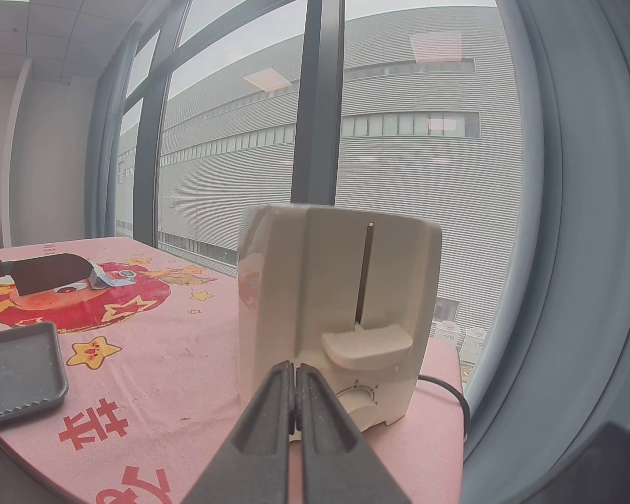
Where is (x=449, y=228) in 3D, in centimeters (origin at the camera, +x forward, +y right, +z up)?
(55.4, 35.4, 5.8)

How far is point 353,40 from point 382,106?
30.0cm

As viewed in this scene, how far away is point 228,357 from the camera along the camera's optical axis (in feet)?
0.716

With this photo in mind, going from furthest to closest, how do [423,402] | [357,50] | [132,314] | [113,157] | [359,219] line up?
[113,157] → [357,50] → [132,314] → [423,402] → [359,219]

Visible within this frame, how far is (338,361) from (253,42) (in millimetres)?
1367

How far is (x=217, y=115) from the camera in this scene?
3.343ft

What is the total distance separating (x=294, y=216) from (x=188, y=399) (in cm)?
17.3

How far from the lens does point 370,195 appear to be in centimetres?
64.9

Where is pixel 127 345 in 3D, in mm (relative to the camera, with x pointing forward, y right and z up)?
(193, -206, -106)

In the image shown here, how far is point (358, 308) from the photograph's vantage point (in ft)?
0.420

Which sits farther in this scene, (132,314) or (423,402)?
(132,314)

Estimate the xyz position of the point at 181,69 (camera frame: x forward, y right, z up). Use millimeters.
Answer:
(1191, -936, 1323)

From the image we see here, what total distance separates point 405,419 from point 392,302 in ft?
0.379

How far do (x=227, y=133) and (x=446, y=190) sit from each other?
98.1 cm

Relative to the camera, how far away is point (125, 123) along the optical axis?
1.654m

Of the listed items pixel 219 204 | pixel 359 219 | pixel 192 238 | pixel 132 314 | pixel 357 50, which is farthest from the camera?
pixel 192 238

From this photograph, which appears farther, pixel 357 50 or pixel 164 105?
pixel 164 105

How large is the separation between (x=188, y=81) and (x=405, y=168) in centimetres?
151.1

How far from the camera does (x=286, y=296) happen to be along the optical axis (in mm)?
108

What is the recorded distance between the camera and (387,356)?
111mm

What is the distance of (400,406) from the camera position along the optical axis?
15.6cm

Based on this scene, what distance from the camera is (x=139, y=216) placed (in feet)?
4.537

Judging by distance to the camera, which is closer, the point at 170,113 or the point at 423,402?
the point at 423,402
